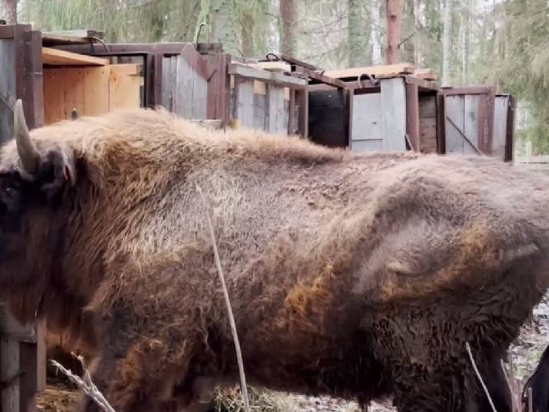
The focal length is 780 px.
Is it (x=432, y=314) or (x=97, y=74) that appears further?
(x=97, y=74)

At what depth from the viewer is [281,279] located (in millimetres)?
3560

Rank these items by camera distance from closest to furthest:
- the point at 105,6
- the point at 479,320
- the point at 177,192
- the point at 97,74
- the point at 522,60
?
the point at 479,320 < the point at 177,192 < the point at 97,74 < the point at 105,6 < the point at 522,60

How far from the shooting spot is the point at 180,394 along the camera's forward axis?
150 inches

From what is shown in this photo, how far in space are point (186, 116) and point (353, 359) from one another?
2718mm

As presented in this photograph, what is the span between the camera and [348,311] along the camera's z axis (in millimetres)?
3416

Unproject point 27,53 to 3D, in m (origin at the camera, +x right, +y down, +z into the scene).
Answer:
(-1.43, -0.88, 4.49)

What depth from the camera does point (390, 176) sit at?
362 cm

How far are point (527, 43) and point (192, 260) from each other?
2088 centimetres

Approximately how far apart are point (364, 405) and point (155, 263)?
1211 mm

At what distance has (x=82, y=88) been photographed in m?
5.54

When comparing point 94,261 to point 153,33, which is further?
point 153,33

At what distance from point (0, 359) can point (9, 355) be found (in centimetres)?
8

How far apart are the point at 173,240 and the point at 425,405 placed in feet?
4.53

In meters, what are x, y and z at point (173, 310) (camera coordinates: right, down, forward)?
(-0.47, 0.49, 3.63)

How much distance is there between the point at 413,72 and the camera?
954 cm

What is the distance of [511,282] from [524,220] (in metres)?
0.26

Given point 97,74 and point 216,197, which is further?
point 97,74

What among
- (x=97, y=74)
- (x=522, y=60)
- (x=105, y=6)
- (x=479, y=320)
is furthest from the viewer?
(x=522, y=60)

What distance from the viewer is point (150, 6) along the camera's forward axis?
1260 centimetres

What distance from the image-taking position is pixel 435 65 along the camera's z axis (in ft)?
86.3

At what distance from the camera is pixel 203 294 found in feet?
11.9

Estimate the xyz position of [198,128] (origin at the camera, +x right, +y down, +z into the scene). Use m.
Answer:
(-0.42, -0.43, 4.33)
